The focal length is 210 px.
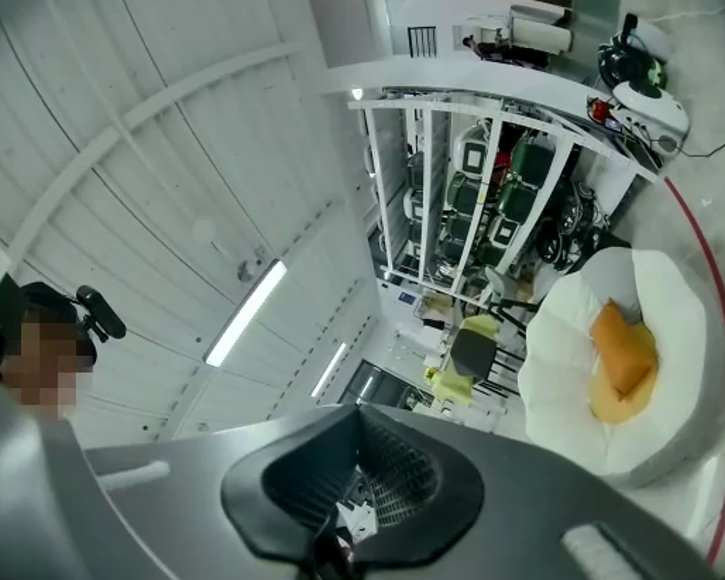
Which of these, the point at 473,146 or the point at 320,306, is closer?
the point at 473,146

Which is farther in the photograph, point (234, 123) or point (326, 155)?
point (326, 155)

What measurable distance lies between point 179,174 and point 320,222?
1708 mm

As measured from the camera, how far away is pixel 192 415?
6.109 feet

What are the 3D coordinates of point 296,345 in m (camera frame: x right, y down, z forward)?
(-1.079, 0.898, 3.340)

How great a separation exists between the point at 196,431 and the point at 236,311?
1.843 metres

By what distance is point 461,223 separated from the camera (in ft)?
5.910

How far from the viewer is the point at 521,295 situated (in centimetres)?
189.7

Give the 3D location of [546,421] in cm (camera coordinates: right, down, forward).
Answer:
(74.9, 51.8, 61.2)

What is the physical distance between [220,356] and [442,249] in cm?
242.9

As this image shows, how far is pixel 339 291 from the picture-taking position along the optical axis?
3.950 meters

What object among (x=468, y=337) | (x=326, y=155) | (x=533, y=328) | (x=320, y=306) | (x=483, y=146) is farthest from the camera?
(x=320, y=306)

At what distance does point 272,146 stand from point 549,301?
250.6cm

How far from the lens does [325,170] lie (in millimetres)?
2534

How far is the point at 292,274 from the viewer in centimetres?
274.4

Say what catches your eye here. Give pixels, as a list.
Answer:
- pillow (626, 349)

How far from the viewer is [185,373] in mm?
1697

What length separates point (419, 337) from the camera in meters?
5.187
